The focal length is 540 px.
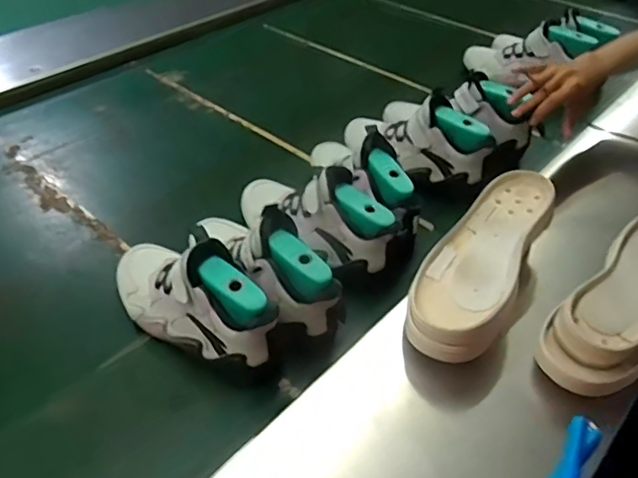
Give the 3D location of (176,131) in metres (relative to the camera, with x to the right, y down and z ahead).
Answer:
(-0.237, -0.179, 0.899)

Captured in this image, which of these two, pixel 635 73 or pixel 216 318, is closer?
pixel 216 318

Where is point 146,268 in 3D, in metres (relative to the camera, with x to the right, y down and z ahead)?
(-0.192, 0.032, 0.602)

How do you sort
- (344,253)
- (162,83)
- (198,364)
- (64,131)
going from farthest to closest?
1. (162,83)
2. (64,131)
3. (344,253)
4. (198,364)

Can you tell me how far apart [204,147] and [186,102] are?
0.472 ft

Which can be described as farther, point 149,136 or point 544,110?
point 149,136

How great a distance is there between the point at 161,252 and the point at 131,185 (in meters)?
0.235

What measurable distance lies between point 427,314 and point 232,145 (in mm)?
479

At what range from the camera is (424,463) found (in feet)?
1.515

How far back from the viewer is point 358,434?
1.564 ft

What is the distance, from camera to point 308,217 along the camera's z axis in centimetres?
63.2

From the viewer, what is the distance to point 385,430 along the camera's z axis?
18.91 inches

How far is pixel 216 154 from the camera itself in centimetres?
85.5

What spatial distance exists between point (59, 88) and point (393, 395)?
892mm

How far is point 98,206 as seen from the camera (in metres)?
0.765

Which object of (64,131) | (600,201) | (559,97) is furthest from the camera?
(64,131)

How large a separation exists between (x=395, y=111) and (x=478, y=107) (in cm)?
13.3

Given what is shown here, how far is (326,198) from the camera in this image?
1.995ft

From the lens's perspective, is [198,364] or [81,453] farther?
[198,364]

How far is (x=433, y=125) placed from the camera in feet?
2.384

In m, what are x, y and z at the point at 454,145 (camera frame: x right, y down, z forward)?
(0.182, -0.126, 0.727)

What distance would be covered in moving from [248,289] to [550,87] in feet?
1.549

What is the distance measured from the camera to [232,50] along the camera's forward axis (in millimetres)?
1153
